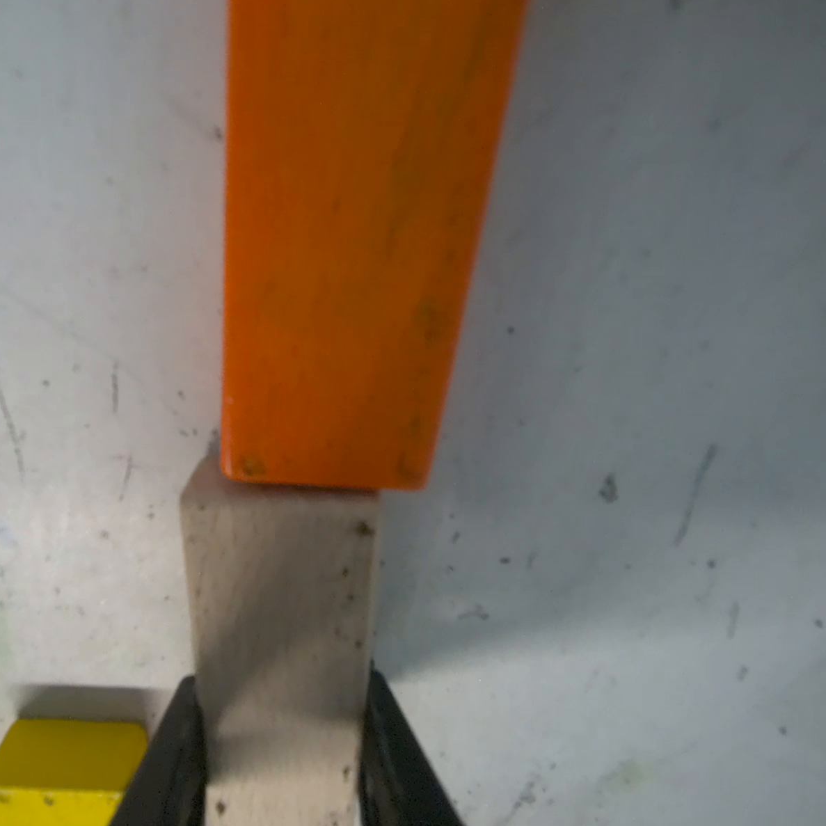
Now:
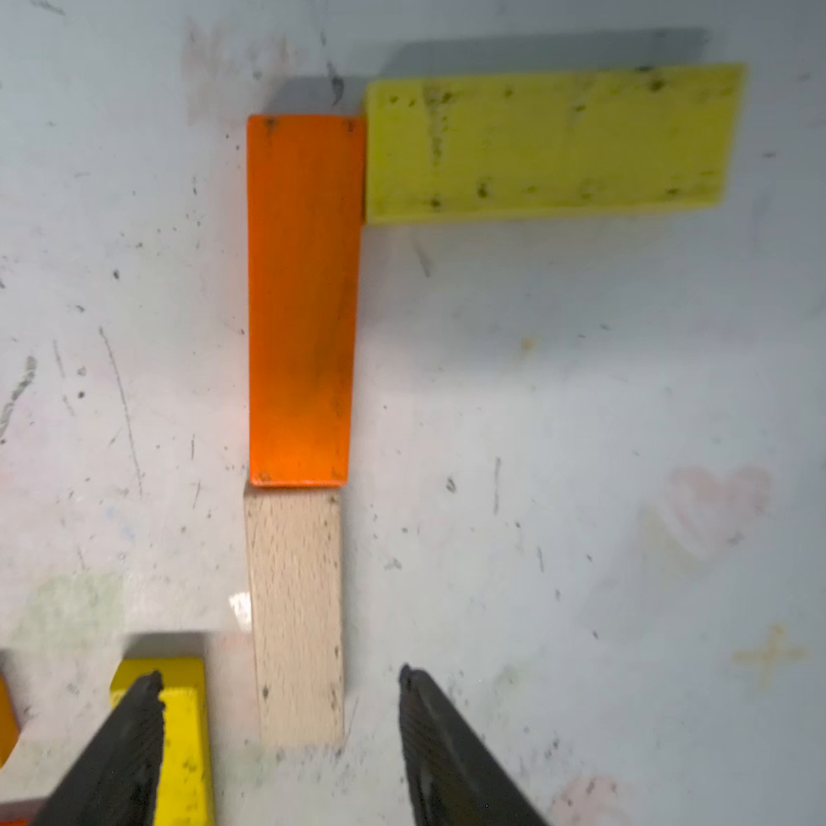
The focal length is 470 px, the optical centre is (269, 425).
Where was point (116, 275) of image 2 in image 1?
out of view
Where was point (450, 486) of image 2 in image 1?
[607, 492]
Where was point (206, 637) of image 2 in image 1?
[150, 696]
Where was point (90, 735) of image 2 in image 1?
out of view
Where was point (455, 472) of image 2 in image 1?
[622, 467]
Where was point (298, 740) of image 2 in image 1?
out of view
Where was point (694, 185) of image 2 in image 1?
out of view
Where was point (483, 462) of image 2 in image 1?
[683, 451]
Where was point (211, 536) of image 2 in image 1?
[153, 548]
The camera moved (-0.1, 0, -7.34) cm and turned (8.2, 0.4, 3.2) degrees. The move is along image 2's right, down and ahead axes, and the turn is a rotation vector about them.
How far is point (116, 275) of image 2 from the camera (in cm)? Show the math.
Match in image 1: out of view, so can't triangulate
Estimated depth ≈ 13.5 cm
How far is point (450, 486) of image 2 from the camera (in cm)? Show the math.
Match in image 1: (607, 492)
Lens distortion: small
Without the rotation = (607, 492) rotated by (-8.2, -0.4, -3.2) degrees = (617, 542)
Parallax in x = 617 - 450 = 167 px
Pixels from centre = 617 - 269 = 348 px
Depth = (focal length · move right - pixels from centre · move ahead) / parallax = (470 · (-0.1) - 348 · (-7.34)) / 167 = (-47 - (-2554.32)) / 167 = 2507.32 / 167 = 15.0 cm
